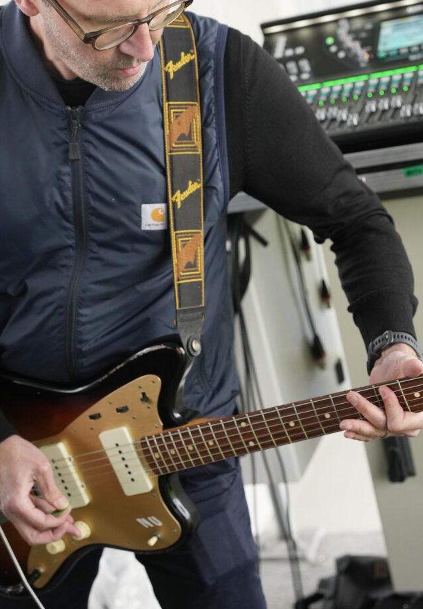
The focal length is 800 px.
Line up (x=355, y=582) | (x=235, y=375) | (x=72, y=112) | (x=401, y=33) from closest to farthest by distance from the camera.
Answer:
1. (x=72, y=112)
2. (x=235, y=375)
3. (x=401, y=33)
4. (x=355, y=582)

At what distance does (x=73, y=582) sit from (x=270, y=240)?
3.43 feet

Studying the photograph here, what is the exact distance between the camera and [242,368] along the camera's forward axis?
207cm

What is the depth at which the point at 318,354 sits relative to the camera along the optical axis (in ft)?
7.36

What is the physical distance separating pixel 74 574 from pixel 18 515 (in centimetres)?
25

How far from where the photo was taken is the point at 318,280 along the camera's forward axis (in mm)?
2389

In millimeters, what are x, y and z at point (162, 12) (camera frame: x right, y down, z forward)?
(-66, -395, 1085)

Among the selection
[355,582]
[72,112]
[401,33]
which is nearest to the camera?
[72,112]

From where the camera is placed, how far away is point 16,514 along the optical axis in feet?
4.15

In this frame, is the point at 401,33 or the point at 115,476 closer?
the point at 115,476

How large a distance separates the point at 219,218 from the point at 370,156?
401 millimetres

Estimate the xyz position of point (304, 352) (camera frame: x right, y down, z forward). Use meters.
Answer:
(0.25, 0.13, 2.20)

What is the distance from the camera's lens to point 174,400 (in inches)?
51.1

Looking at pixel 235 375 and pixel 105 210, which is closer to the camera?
pixel 105 210

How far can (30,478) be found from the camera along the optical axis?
127cm

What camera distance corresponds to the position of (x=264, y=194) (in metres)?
1.32

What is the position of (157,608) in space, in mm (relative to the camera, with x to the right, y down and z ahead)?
(-143, 803, 2136)

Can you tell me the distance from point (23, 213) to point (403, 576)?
1210 mm

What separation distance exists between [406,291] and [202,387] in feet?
1.26

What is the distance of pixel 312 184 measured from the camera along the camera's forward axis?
1271 millimetres

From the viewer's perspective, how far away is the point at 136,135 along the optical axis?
4.08 ft

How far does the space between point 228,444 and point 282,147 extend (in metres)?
0.47

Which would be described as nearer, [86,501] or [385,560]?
[86,501]
